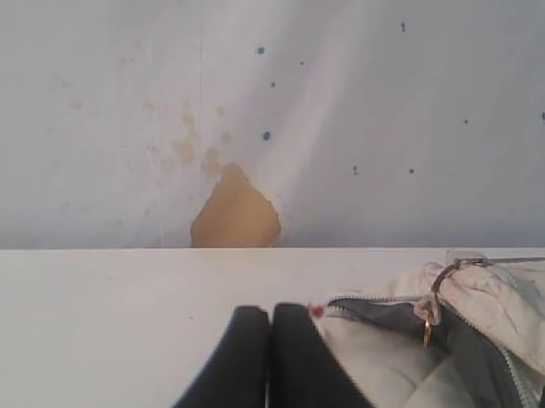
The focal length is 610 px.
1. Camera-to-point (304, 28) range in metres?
approx. 0.707 meters
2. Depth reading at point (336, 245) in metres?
approx. 0.818 meters
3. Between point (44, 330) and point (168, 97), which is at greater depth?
point (168, 97)
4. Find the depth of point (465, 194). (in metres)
approx. 0.802 meters
